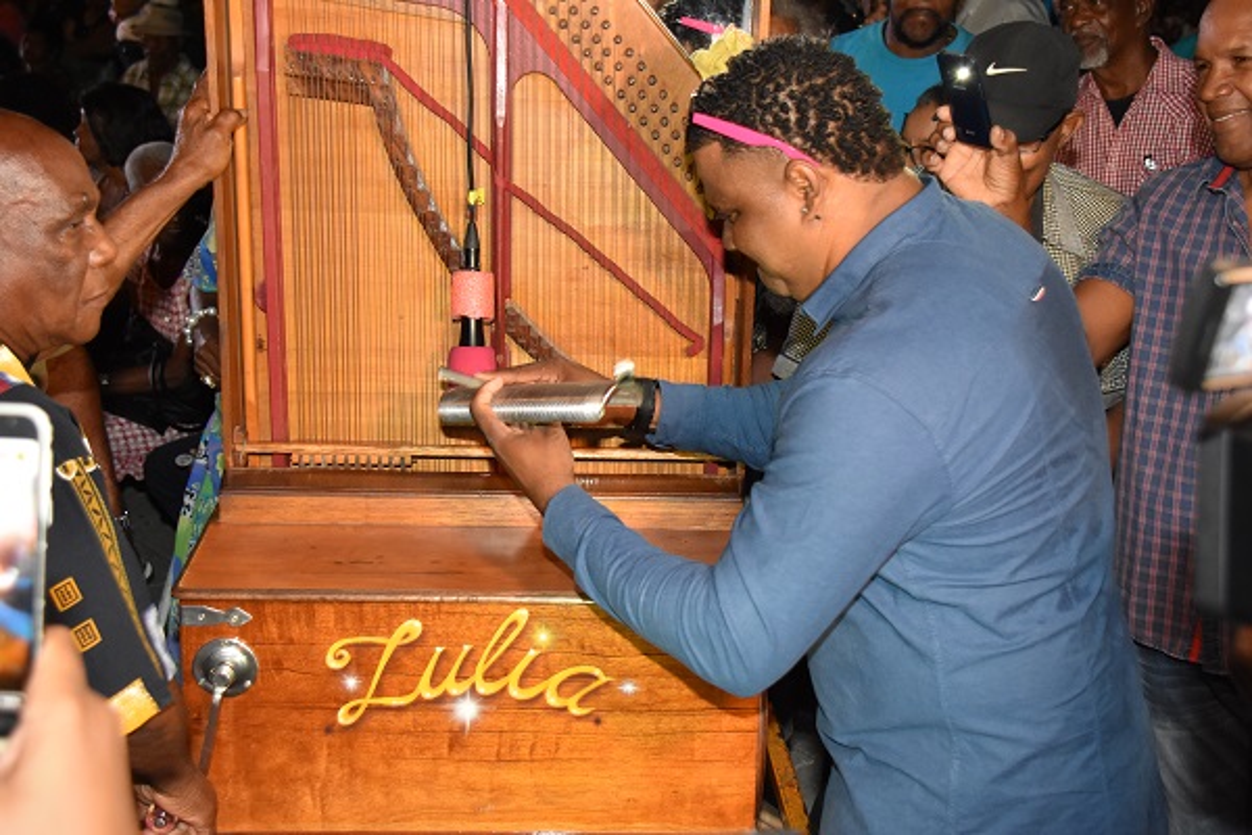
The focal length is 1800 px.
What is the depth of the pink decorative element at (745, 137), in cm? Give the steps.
Edges: (690, 117), (815, 160)
True size ≈ 14.5 cm
Size in pixels = sqrt((815 - 690)^2 + (160 - 117)^2) = 132 px
Distance from the camera = focal length * true size / size in pixels = 1800 * 14.5 / 132 = 197.7 cm
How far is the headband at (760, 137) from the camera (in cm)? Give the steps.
Edges: (690, 117), (813, 159)
True size ≈ 14.3 cm
Size in pixels = sqrt((813 - 690)^2 + (159 - 117)^2) = 130 px
Distance from the camera = focal length * true size / size in pixels = 1800 * 14.3 / 130 = 198.0 cm
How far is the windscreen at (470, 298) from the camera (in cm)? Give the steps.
Edges: (472, 270), (472, 318)
True size ≈ 5.5 cm
Size in pixels = 318 - 270 = 48 px
Distance from the camera = focal length * true size / size in pixels = 1800 * 5.5 / 48 = 206.2 cm
